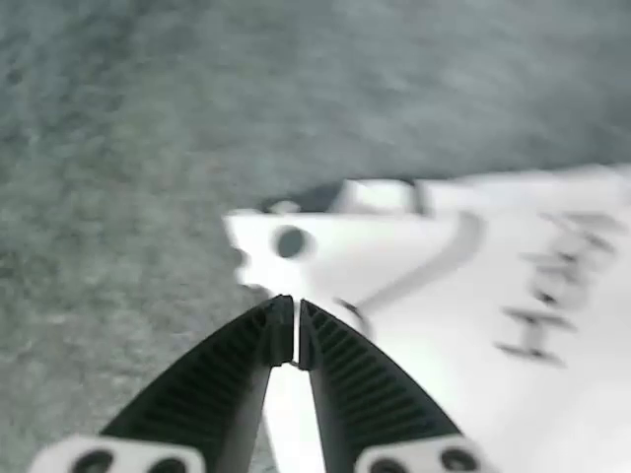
Is it more than 0.1 meters from the camera to the white shirt at (444, 297)?
[A] No [B] Yes
B
Is it more than 0.23 meters from the camera to pixel (281, 18)?
[A] Yes [B] No
B
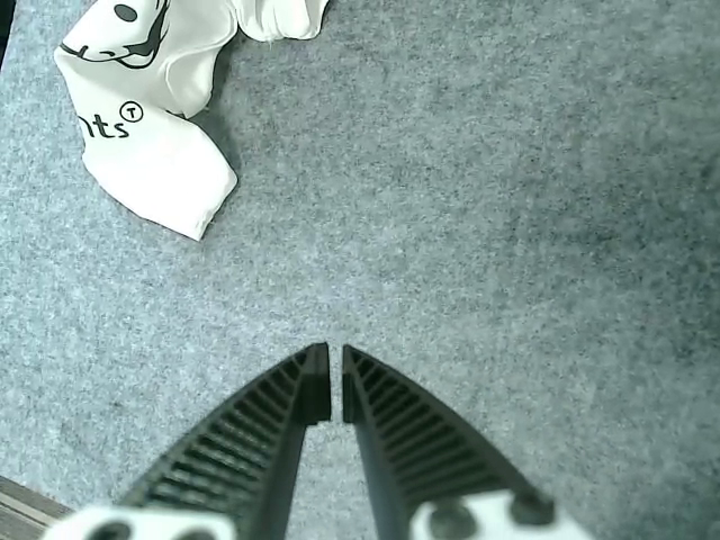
Is it more than 0.4 meters from the camera to pixel (492, 186)?
[A] Yes [B] No
B
Is it more than 0.13 meters from the camera to pixel (321, 281)?
[A] No [B] Yes
B
